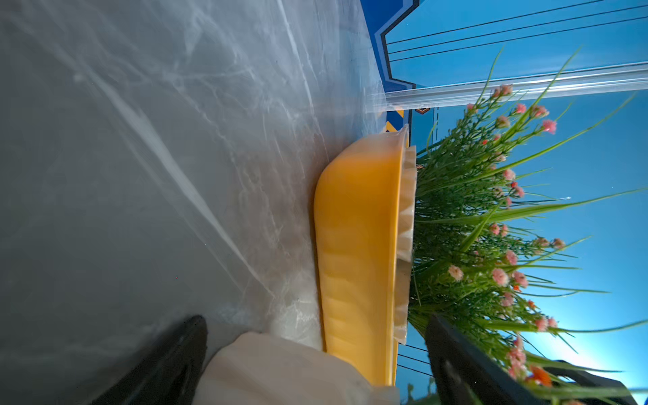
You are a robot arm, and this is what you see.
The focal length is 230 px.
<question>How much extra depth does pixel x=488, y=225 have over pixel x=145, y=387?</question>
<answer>Roughly 5 in.</answer>
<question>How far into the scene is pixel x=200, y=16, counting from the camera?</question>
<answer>Roughly 4 in.</answer>
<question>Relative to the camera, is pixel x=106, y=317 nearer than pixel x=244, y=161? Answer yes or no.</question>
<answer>Yes.</answer>
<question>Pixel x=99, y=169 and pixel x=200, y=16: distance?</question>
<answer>Roughly 3 in.</answer>
